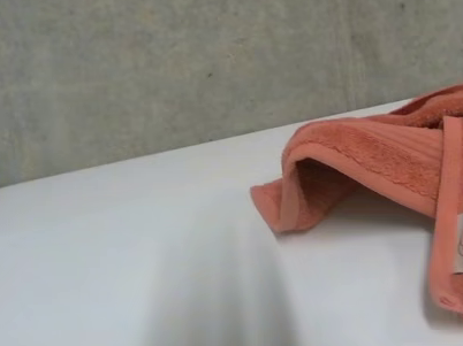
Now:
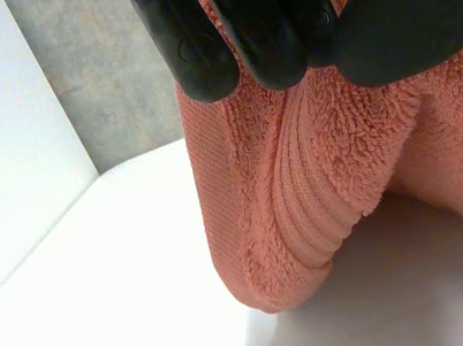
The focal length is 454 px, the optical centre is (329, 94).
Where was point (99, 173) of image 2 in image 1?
out of view
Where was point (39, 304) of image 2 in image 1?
out of view
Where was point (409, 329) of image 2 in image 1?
out of view
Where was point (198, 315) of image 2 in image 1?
out of view
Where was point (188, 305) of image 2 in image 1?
out of view
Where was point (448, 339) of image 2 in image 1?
out of view
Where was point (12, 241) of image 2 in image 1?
out of view
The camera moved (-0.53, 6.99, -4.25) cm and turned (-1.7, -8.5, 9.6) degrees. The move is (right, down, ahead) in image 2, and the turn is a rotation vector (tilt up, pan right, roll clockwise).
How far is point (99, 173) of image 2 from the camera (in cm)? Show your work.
In image 1: out of view, so can't triangulate
Depth by eye ≈ 73.1 cm
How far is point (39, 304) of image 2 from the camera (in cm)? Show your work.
In image 1: out of view, so can't triangulate
Depth by eye ≈ 37.1 cm
